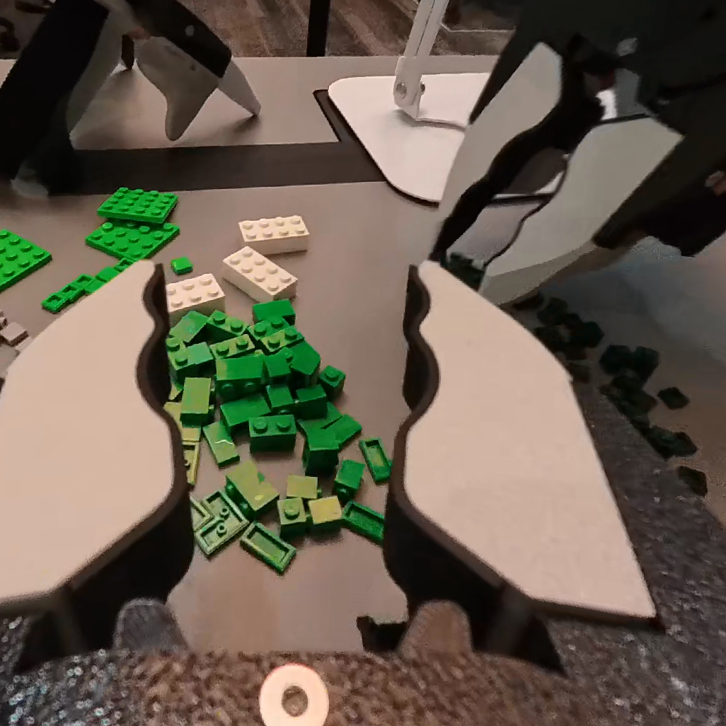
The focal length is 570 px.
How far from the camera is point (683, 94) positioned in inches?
7.29

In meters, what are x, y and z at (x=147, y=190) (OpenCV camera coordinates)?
(-0.119, -0.095, 0.288)

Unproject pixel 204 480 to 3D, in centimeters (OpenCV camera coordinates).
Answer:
(-5.4, 3.8, 18.8)

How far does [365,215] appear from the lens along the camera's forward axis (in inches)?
11.99

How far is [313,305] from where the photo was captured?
25.2 cm

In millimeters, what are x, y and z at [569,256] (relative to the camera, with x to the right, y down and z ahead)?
(71, -40, 210)

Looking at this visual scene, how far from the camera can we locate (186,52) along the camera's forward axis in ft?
0.94

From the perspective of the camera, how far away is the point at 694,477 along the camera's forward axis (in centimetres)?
22.2

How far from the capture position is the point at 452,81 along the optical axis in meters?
0.43

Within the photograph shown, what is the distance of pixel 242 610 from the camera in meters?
0.17

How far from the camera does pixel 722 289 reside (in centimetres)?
30.8

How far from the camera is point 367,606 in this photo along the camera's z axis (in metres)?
0.17
